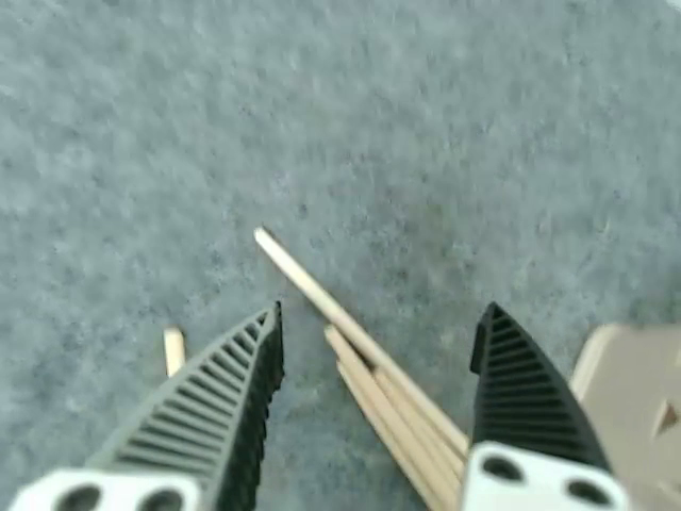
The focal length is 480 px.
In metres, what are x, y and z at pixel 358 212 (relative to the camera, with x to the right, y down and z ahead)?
(0.011, -0.015, 0.190)

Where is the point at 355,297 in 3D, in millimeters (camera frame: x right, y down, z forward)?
(9, 17, 181)

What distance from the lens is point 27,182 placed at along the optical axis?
156mm

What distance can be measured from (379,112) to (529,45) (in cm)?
9.9

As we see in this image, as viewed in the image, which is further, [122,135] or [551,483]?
[122,135]

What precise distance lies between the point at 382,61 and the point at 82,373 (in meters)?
0.169

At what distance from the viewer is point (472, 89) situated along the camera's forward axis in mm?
227

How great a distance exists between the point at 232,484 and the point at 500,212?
17.1cm

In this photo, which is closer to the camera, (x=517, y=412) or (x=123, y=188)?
(x=517, y=412)

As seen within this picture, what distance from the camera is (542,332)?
206mm

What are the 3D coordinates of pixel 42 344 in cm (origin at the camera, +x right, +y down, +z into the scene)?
(-8.7, 2.8, 14.6)

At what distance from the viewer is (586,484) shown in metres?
0.072

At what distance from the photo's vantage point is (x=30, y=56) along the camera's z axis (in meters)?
0.164

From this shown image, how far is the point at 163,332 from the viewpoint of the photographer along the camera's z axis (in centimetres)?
15.7

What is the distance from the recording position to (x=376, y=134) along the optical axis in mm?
203

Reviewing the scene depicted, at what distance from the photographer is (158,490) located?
0.231 feet

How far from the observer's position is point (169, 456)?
80 mm

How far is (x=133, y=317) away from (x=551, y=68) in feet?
0.747

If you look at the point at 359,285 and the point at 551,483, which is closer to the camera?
the point at 551,483

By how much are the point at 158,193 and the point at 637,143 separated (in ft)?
0.779
